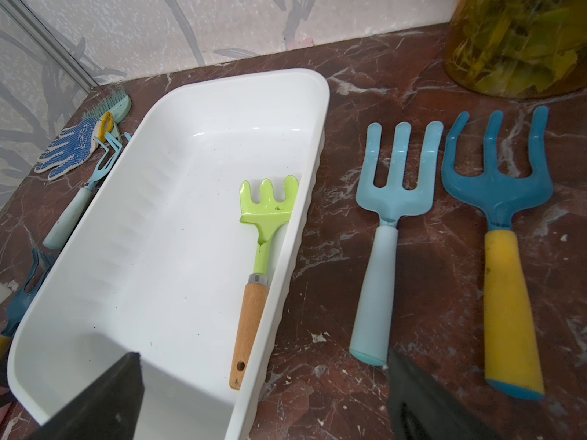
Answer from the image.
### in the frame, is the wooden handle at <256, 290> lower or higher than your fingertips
higher

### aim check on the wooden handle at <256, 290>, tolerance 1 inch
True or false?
false

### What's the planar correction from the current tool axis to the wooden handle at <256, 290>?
left: 0.3 inches; down: 2.5 inches

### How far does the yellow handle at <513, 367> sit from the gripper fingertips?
around 6.4 inches

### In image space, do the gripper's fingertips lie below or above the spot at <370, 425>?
above

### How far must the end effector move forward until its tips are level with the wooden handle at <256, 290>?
around 4.4 inches

